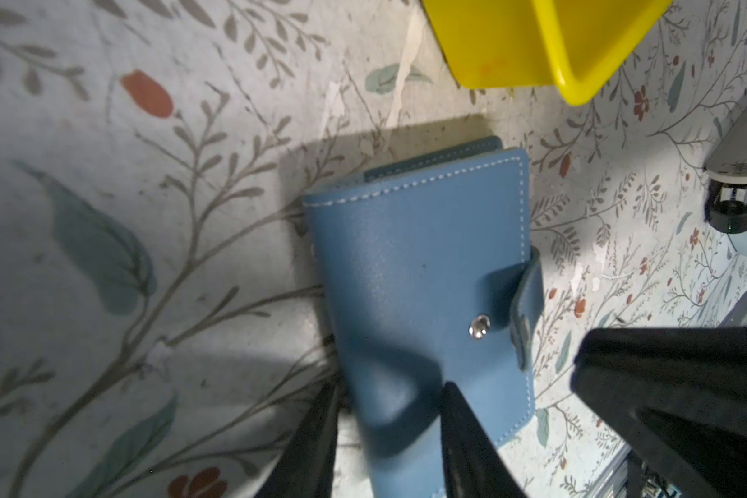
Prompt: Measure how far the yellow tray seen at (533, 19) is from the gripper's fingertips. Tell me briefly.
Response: 10 centimeters.

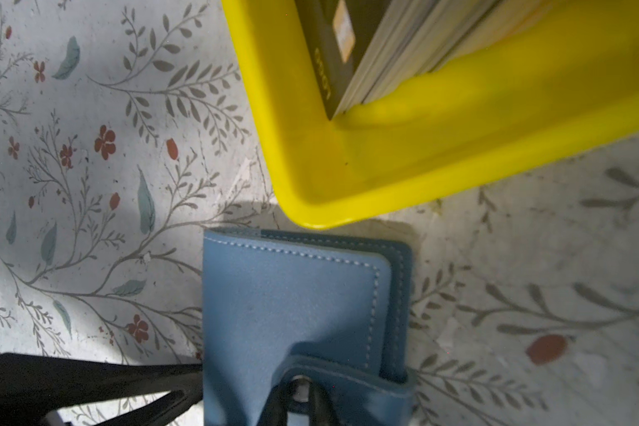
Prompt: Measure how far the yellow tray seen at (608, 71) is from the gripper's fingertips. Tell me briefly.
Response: 12 centimeters.

